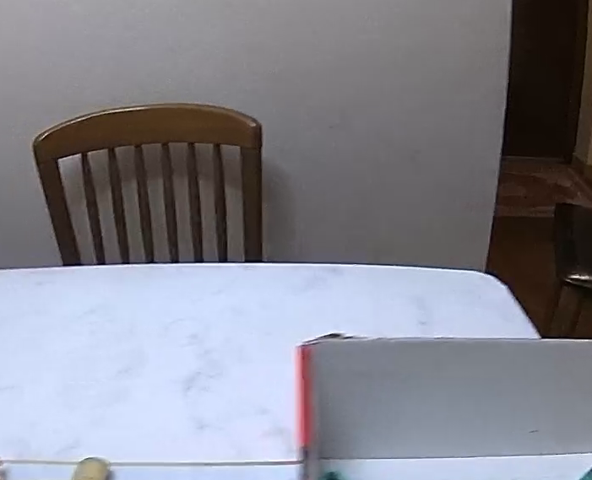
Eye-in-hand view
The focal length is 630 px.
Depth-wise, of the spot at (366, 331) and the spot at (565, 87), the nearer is the spot at (366, 331).
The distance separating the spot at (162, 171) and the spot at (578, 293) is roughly 0.93 m.
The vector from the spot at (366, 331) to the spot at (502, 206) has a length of 2.23 m.
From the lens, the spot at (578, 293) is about 1.31 m away.
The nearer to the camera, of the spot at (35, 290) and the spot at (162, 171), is the spot at (35, 290).
